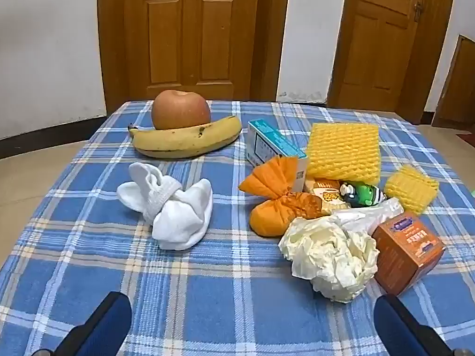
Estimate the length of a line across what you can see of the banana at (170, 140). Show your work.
Real span ≈ 13.1 cm
Edges: (132, 144), (239, 134)
Span in the image = √((239 - 132)² + (144 - 134)²) = 107 px
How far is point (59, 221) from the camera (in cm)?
23.9
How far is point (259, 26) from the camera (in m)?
1.450
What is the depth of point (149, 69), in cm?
152.7
